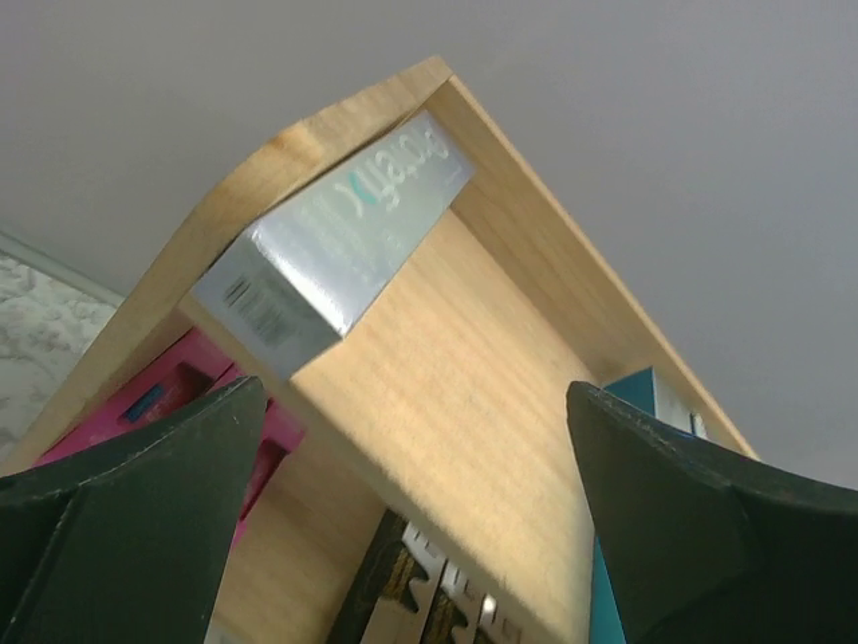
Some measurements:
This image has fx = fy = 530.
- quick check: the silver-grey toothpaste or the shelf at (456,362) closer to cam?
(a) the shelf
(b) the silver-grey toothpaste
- (b)
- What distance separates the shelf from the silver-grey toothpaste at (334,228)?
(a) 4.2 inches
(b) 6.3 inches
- (a)
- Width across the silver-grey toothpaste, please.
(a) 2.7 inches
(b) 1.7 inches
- (b)
